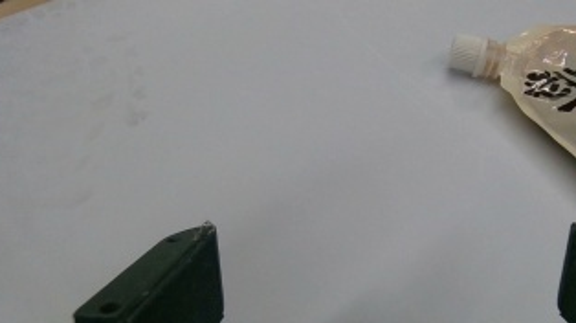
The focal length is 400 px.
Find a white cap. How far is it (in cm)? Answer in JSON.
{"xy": [477, 52], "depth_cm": 20.6}
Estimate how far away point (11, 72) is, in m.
0.255
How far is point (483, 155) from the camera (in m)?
0.184
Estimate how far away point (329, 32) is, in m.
0.254
